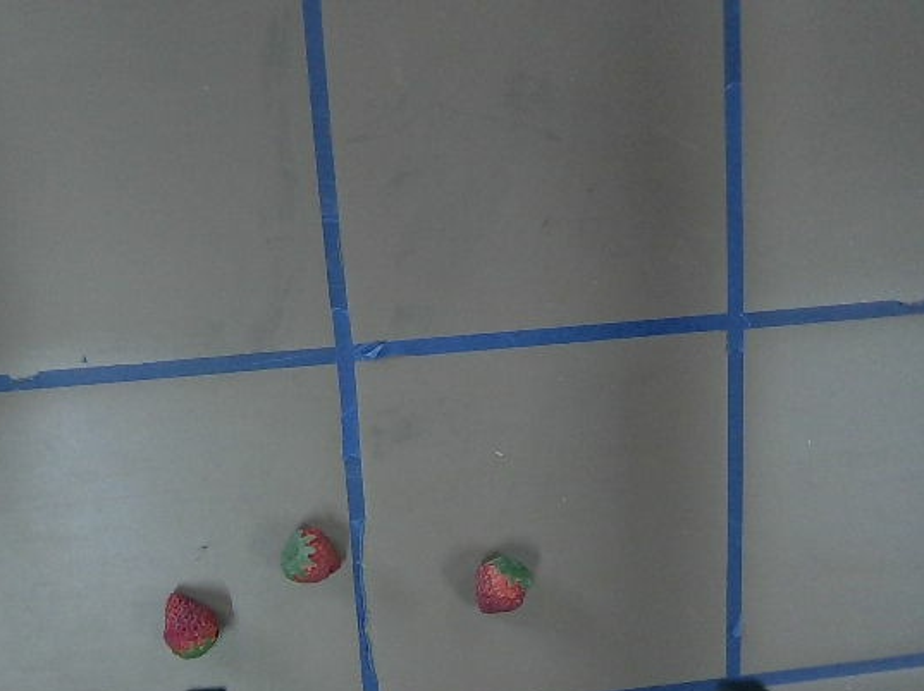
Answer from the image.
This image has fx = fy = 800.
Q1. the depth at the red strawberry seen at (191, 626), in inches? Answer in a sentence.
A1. The estimated depth of the red strawberry seen at (191, 626) from the camera is 18.0 in.

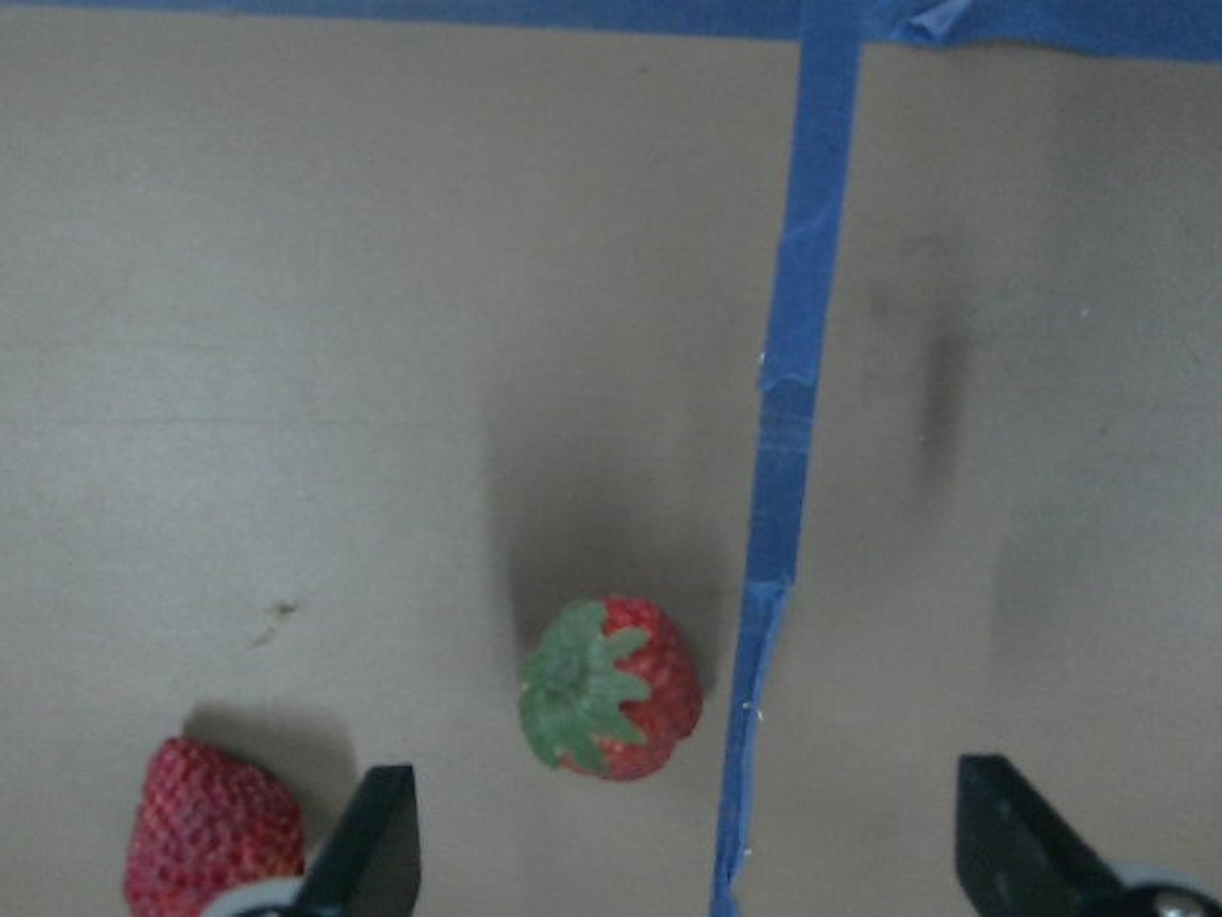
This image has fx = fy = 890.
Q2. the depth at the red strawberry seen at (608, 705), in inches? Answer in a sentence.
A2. The estimated depth of the red strawberry seen at (608, 705) from the camera is 5.7 in.

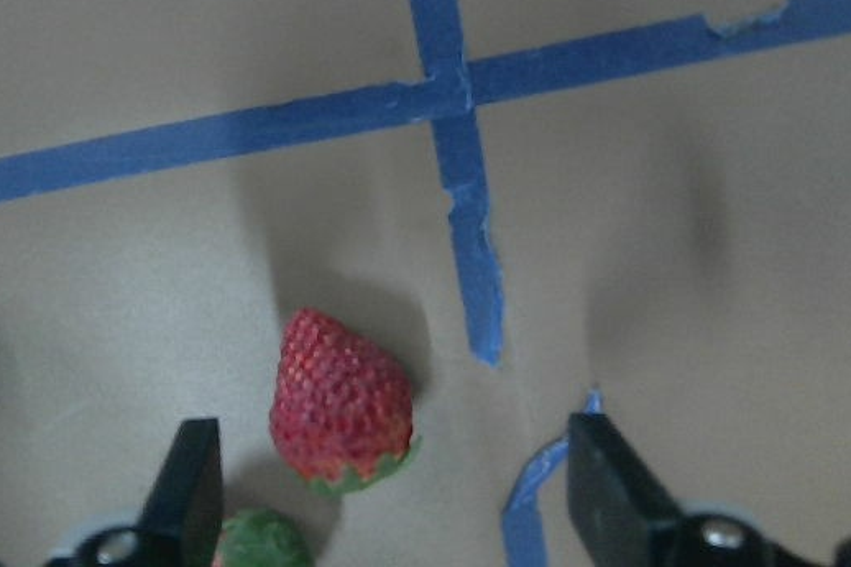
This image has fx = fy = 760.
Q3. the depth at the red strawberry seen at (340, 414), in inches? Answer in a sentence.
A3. The estimated depth of the red strawberry seen at (340, 414) from the camera is 6.0 in.

